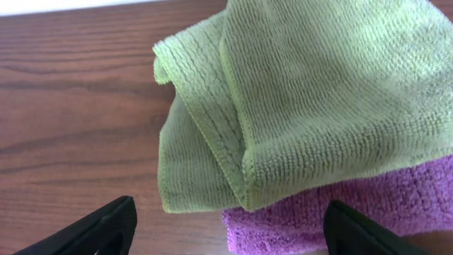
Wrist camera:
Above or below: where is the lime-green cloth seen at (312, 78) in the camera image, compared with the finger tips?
Above.

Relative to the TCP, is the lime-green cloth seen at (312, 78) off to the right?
Yep.

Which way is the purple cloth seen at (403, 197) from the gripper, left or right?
Right.

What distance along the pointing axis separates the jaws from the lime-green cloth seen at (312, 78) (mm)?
Roughly 46 mm.

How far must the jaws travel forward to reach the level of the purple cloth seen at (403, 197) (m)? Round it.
Roughly 0.03 m.

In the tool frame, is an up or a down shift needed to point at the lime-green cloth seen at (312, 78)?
Up.

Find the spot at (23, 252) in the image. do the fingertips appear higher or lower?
Higher.

